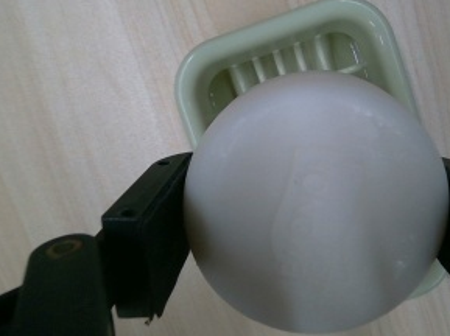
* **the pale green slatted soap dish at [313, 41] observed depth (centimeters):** 14.0
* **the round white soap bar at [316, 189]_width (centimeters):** 5.9
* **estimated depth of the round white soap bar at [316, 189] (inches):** 2.8
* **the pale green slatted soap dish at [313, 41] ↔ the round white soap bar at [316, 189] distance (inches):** 3.5
